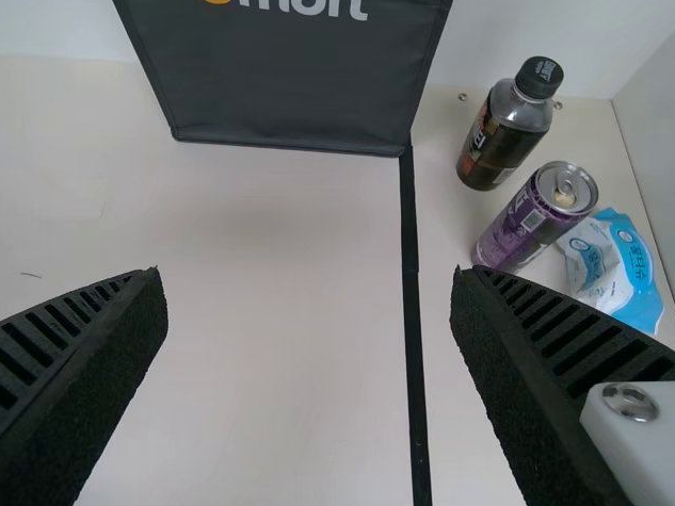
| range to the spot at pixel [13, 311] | 428 millimeters |
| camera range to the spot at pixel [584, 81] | 596 millimeters |
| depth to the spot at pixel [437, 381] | 426 millimeters |
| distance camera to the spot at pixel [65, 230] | 468 millimeters |
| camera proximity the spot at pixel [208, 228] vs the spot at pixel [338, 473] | the spot at pixel [338, 473] |
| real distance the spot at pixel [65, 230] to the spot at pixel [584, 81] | 711 millimeters |
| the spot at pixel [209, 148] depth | 529 millimeters |
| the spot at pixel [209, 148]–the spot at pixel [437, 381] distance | 387 millimeters |
